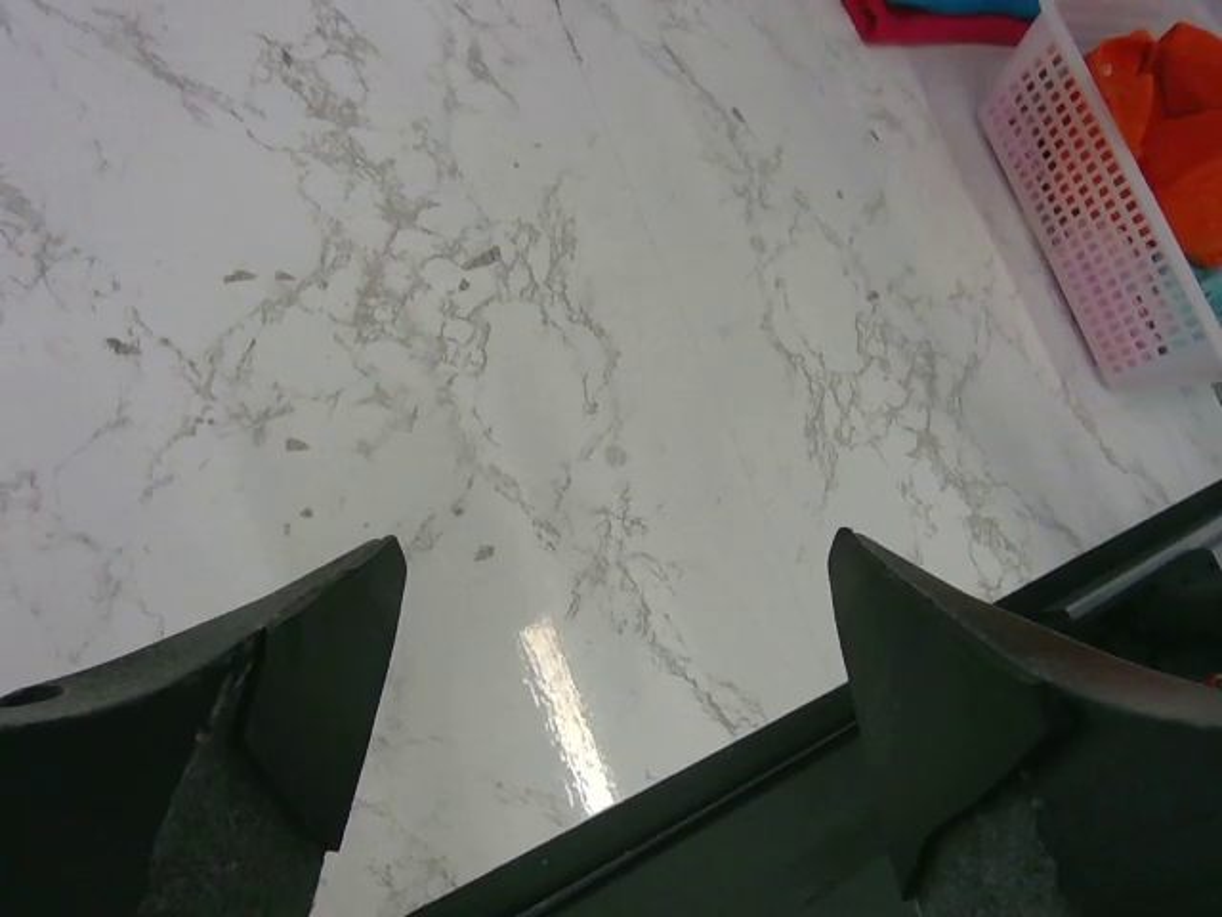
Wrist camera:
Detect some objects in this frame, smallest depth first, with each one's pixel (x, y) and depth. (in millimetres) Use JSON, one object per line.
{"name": "white plastic basket", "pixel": [1138, 304], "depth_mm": 553}
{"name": "orange cloth", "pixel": [1119, 67], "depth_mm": 569}

